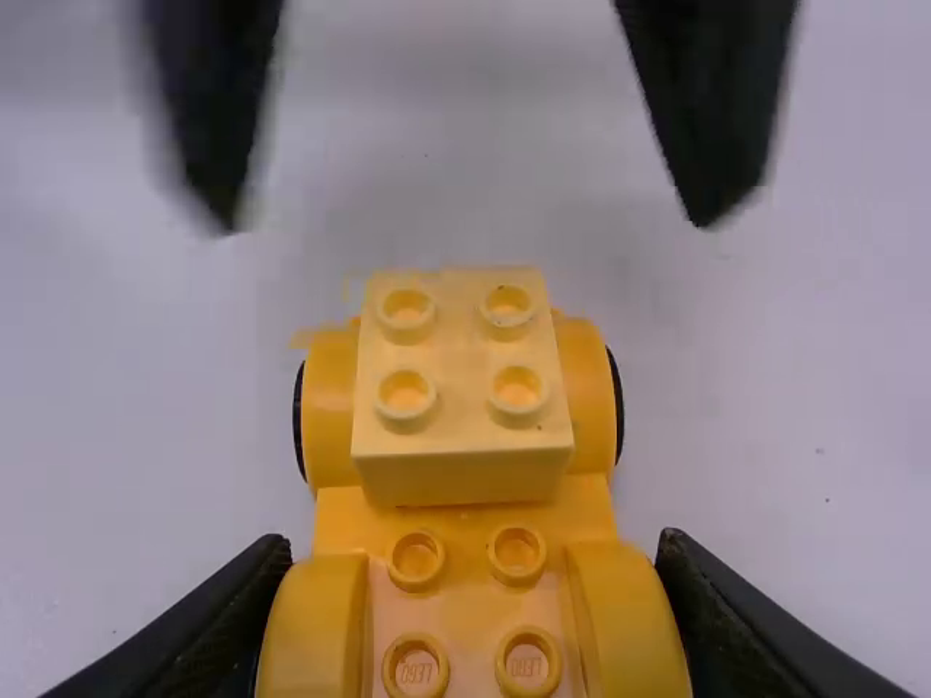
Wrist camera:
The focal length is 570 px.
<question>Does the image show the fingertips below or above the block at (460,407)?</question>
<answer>In the image, the fingertips are below the block at (460,407).</answer>
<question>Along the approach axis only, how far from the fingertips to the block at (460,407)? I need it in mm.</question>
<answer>6 mm from the fingertips.</answer>
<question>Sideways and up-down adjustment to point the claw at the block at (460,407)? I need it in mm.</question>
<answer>2 mm to the left and 27 mm up, then it's aligned.</answer>
